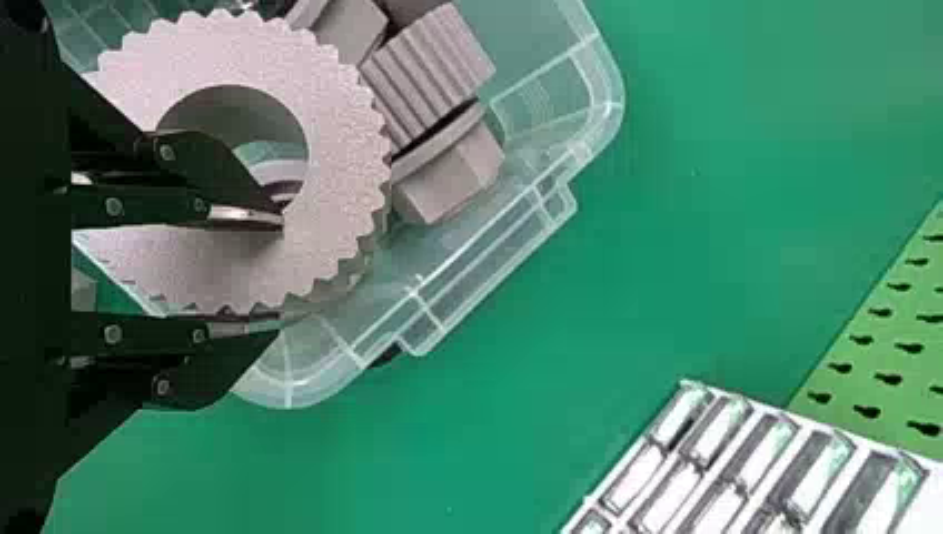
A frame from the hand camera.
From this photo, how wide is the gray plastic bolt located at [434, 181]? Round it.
0.05 m
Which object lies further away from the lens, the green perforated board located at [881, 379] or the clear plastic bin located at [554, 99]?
Looks like the green perforated board.
